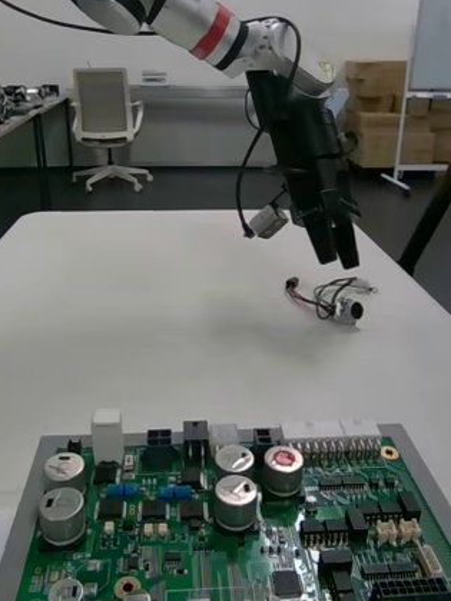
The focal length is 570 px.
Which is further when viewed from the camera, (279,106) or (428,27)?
(428,27)

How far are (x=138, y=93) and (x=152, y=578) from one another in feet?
17.317

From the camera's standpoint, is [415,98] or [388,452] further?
[415,98]

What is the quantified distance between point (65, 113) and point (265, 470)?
534.3cm

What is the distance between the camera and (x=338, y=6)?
4.815 meters

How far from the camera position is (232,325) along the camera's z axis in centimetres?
75.1

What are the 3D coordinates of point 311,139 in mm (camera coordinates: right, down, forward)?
(106, -200, 690)

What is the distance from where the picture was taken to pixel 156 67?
4847 mm

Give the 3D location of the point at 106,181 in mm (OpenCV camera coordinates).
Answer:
(-1080, -1090, 5057)

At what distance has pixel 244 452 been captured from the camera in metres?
0.258

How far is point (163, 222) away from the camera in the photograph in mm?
1180

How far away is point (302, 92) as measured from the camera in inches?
27.66

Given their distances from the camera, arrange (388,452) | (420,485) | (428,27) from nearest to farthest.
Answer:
(420,485), (388,452), (428,27)

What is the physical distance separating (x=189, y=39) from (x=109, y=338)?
0.368 meters

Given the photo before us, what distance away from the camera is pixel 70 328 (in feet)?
2.397

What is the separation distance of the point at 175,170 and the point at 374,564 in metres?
5.462

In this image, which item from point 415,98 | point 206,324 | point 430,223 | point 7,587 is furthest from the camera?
point 415,98

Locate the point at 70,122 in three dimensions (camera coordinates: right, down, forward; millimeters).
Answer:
(-1420, -1641, 5065)

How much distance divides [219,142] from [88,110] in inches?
57.94

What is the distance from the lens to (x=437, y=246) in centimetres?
357.5

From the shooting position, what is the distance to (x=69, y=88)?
15.967ft
